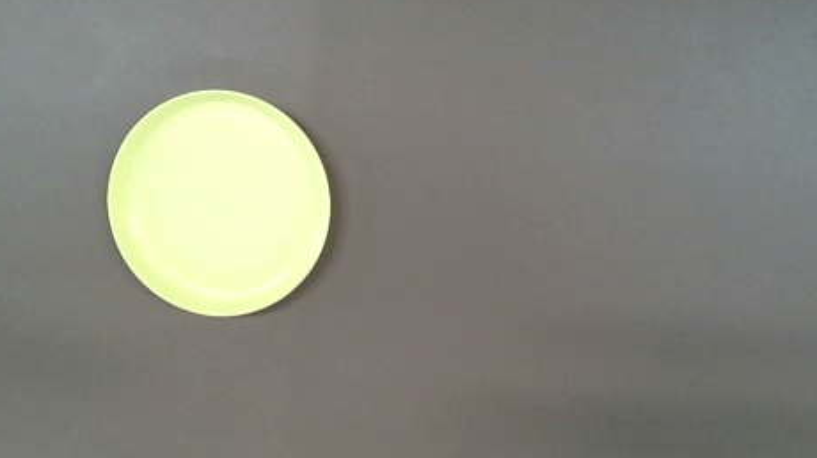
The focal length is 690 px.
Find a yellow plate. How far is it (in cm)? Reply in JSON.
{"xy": [219, 205], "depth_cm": 57.4}
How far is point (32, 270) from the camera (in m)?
0.598
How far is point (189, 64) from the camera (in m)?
0.564
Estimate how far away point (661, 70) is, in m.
0.534
